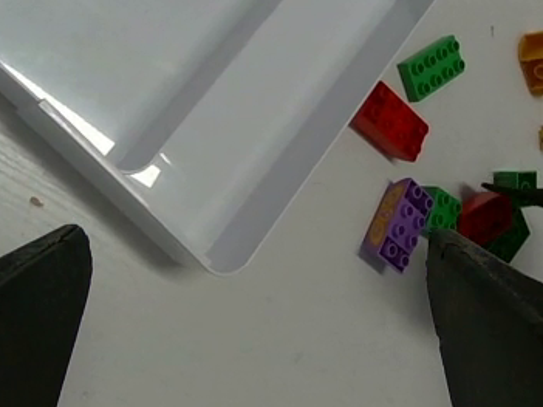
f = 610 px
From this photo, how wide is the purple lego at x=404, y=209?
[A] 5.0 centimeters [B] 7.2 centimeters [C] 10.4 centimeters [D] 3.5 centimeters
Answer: [D] 3.5 centimeters
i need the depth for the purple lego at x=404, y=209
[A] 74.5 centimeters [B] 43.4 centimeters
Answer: [B] 43.4 centimeters
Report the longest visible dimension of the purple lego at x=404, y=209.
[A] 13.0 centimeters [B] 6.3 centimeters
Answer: [B] 6.3 centimeters
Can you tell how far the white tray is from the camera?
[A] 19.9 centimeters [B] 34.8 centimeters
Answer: [B] 34.8 centimeters
